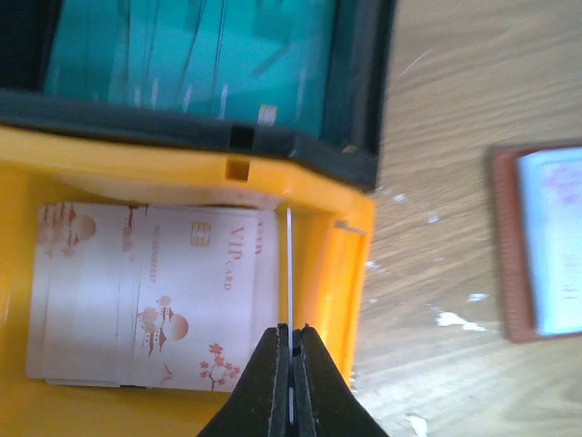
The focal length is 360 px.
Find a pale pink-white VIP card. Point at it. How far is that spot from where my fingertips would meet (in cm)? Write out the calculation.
Where the fingertips would meet: pixel (292, 350), depth ≈ 9.5 cm
Pale pink-white VIP card: pixel (195, 345), depth ≈ 17.1 cm
Ahead = object depth - fingertip depth = 17.1 - 9.5 = 7.6 cm
Right of the fingertips ≈ -4.6 cm
Down from the fingertips ≈ 2.5 cm
Total distance = √(ahead² + right² + down²) = √(7.6² + (-4.6)² + 2.5²) = 9.2 cm
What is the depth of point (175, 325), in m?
0.171
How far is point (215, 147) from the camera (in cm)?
10.5
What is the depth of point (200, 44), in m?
0.176
